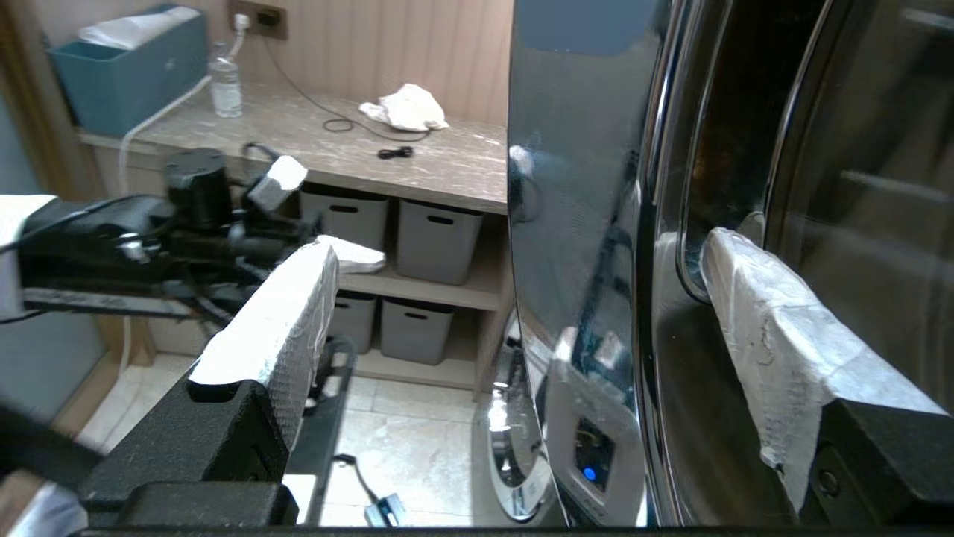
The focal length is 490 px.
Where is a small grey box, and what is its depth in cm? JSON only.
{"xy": [415, 321], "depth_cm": 171.8}
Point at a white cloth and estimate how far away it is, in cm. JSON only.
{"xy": [408, 109], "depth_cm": 152.6}
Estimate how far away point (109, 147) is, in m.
1.22
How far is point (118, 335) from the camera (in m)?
1.60
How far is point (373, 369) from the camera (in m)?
1.82
